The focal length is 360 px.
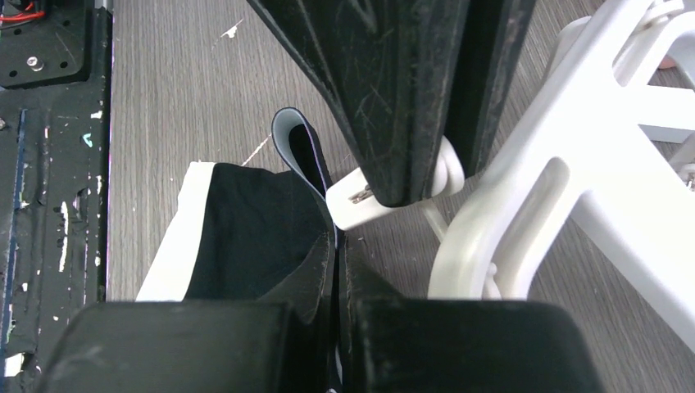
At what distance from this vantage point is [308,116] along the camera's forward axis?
0.851 ft

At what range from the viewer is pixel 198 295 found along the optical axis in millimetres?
225

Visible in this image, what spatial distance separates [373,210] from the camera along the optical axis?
92 mm

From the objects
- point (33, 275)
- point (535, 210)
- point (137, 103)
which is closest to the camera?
point (535, 210)

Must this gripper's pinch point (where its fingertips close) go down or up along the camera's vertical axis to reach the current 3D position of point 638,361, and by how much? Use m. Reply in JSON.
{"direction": "down", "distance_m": 0.075}

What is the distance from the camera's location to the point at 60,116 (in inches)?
10.59

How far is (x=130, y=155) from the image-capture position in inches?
10.17

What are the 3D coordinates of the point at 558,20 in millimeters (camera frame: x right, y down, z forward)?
(165, -138, 268)

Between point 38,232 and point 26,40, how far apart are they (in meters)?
0.159

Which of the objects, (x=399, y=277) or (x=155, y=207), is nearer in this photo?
(x=399, y=277)

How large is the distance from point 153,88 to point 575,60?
28.2 centimetres

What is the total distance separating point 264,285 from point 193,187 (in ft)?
0.282

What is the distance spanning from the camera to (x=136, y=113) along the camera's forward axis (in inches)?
10.54

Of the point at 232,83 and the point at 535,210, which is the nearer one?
the point at 535,210

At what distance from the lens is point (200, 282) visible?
0.227 m

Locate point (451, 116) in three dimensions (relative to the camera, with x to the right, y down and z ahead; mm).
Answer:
(22, -17, 72)

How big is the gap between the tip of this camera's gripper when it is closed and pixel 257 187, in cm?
11.2

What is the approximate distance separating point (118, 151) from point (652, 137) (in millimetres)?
374

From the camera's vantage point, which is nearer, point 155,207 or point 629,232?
point 629,232

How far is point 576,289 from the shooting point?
215 millimetres

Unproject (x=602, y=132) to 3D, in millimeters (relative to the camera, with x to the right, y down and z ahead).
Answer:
(62, -17, 84)

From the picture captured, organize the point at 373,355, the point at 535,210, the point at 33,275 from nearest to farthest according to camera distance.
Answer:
the point at 373,355
the point at 535,210
the point at 33,275

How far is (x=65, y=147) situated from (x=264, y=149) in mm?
151

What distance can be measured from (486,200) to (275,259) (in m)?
0.176

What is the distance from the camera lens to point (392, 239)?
0.757 ft

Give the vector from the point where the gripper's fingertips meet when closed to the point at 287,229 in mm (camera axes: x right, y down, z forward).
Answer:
(-34, 1, 84)

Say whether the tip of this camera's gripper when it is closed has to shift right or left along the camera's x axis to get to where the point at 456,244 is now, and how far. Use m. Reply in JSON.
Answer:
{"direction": "right", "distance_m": 0.026}
